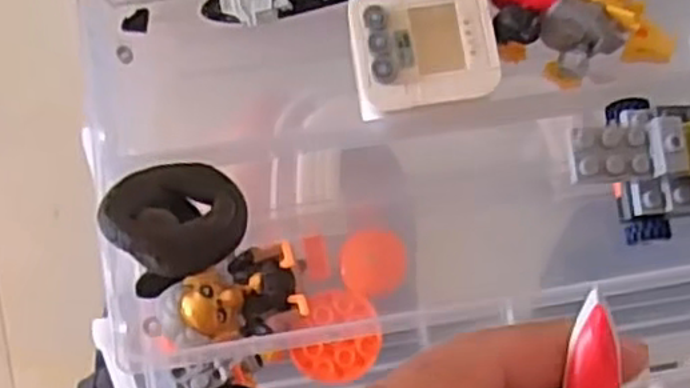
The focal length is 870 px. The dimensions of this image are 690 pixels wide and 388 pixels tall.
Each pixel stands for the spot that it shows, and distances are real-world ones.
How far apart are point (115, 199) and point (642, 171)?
0.149 meters

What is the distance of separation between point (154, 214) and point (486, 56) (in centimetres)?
10.7

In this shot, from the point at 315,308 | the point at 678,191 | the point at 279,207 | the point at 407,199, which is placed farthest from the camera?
the point at 407,199

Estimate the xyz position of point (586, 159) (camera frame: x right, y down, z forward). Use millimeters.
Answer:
(68, -10, 240)

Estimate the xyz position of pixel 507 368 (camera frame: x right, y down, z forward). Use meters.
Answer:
(0.041, 0.044, 0.216)

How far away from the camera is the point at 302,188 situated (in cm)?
37.5

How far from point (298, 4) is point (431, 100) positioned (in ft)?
0.175

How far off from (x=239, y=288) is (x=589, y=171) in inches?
4.11

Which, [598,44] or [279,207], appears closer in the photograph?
[598,44]

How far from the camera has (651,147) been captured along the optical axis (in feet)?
0.798

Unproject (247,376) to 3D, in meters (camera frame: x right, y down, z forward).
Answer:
(-0.032, 0.061, 0.288)

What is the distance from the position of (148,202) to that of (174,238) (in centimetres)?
1.3

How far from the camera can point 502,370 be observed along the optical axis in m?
0.215

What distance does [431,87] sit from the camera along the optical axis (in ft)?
0.847

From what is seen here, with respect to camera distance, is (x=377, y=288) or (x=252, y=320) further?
(x=377, y=288)

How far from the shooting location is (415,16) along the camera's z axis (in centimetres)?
26.4

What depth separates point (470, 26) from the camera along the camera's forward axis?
262 mm

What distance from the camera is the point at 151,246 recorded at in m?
0.247

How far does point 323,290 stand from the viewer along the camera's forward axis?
0.298 meters

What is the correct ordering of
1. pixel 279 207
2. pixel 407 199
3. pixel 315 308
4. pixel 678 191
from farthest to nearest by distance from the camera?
pixel 407 199, pixel 279 207, pixel 315 308, pixel 678 191

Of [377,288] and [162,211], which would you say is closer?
[162,211]

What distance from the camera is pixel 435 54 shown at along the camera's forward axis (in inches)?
10.27

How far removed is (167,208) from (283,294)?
4.1 cm
